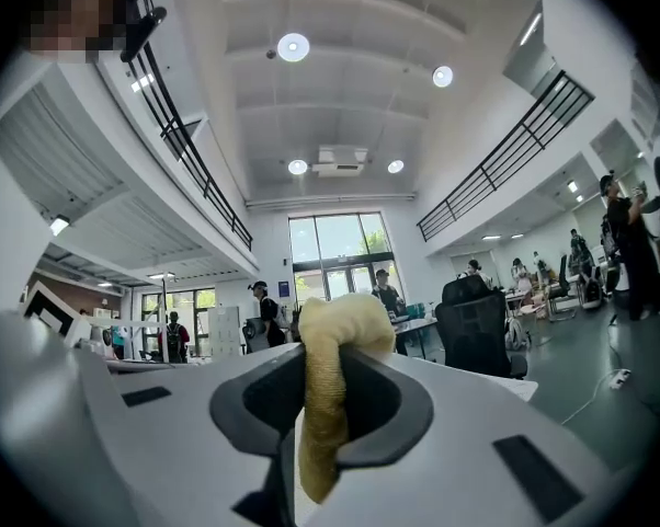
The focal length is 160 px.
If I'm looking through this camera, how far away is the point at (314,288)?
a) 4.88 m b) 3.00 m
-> a)
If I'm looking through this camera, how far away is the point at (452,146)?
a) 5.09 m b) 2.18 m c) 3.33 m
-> c)
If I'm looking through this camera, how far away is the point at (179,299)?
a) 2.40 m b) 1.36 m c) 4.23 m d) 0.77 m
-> c)
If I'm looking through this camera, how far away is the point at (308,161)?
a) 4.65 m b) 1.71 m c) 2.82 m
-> a)
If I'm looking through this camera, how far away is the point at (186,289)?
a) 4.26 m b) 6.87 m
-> a)
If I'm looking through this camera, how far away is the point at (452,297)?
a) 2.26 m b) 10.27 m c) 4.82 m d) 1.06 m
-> d)
